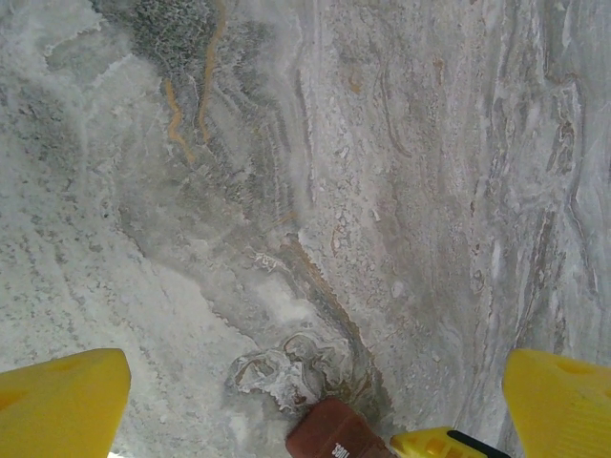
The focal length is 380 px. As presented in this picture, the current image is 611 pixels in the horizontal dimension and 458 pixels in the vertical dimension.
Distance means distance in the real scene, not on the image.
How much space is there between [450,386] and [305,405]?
0.150 meters

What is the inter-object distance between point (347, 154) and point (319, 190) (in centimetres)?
2.3

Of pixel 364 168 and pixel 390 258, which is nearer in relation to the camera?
pixel 364 168

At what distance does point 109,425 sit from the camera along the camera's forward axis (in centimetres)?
8.6

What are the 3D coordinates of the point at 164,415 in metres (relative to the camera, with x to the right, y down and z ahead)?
(-0.061, 0.078, 0.156)

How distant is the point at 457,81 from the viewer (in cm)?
21.7

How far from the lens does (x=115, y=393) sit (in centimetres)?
8.8

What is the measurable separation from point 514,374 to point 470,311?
21.5 centimetres

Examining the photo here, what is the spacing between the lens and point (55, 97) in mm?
111

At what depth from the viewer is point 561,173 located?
33.0cm

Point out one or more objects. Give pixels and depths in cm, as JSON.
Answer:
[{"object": "containers", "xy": [329, 434], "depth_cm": 19.0}]

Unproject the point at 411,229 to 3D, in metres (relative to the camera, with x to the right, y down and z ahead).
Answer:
(0.060, 0.000, 0.223)

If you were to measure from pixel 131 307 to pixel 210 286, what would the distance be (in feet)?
0.101

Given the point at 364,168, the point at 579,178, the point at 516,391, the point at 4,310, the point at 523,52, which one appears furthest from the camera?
the point at 579,178

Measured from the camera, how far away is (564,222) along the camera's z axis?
35.8 centimetres

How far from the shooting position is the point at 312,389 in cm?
20.5

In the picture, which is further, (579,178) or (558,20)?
(579,178)

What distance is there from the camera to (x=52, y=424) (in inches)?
2.68
